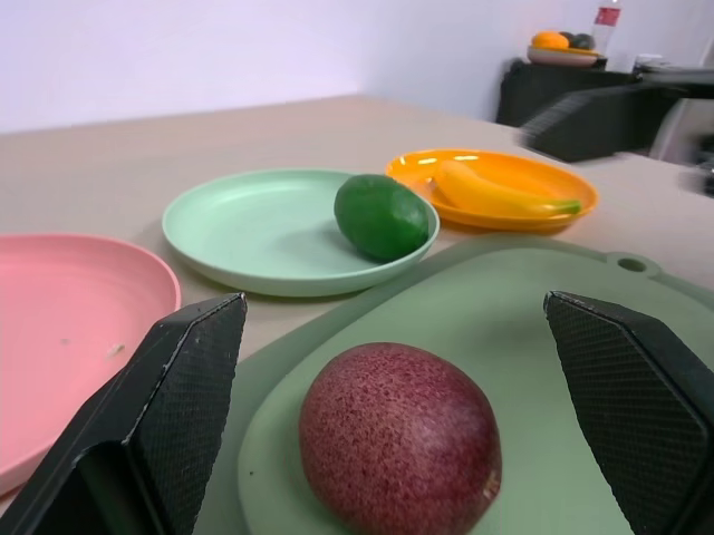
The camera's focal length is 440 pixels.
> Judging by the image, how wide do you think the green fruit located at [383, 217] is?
7.2 cm
